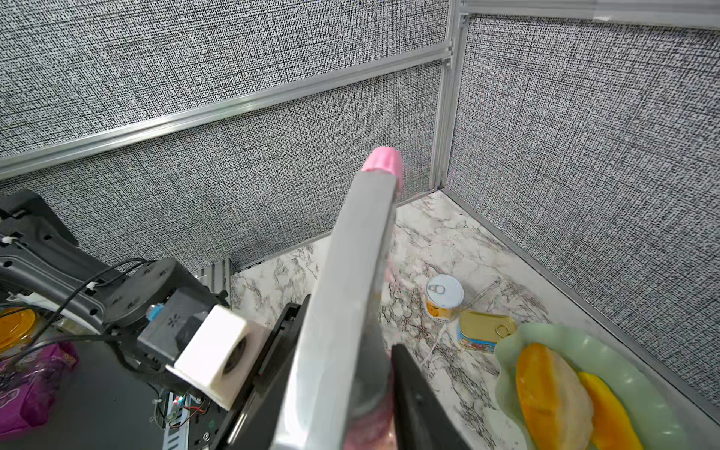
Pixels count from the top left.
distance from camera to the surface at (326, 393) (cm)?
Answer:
about 5.1 centimetres
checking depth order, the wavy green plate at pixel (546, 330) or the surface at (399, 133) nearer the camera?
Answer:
the wavy green plate at pixel (546, 330)
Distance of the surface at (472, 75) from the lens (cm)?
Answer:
about 64.4 centimetres
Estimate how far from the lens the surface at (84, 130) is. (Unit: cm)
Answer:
about 47.8 centimetres
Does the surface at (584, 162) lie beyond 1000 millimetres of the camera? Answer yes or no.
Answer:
no
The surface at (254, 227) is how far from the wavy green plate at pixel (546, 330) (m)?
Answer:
about 0.710 metres
